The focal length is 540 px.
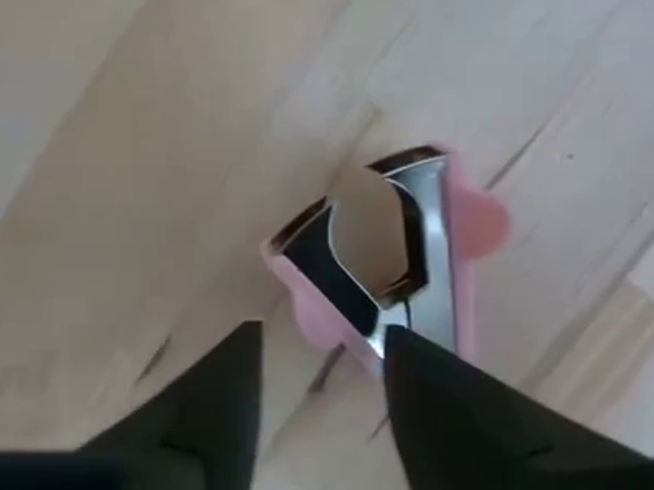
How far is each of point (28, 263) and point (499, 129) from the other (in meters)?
0.108

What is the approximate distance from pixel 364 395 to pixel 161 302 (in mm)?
53

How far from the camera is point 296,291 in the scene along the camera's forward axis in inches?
4.14

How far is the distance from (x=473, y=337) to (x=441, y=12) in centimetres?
7.4

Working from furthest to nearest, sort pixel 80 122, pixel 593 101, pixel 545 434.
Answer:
pixel 593 101
pixel 80 122
pixel 545 434

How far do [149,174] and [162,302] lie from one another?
2.8 centimetres

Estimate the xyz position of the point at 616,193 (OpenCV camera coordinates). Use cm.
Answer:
(7.0, -1.2, 13.8)

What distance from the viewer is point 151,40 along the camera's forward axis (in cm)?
10.5

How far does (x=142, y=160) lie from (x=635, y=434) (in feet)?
0.477

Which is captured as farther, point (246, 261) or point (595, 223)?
point (595, 223)

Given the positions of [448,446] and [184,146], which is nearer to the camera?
[448,446]

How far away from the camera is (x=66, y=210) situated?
106 millimetres

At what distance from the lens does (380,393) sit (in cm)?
13.1

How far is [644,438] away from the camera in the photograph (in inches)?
6.00

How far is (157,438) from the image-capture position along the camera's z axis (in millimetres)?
59

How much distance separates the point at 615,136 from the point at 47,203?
0.428 feet

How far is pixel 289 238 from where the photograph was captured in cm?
10.0

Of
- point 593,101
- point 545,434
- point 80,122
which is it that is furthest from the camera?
point 593,101

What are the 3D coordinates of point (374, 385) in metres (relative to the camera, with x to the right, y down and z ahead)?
(0.011, 0.034, 0.130)

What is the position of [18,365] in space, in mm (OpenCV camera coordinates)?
(-66, 26, 108)

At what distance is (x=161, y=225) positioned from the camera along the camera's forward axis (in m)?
0.111

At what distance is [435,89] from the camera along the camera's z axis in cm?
12.2

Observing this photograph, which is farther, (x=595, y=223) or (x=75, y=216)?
(x=595, y=223)
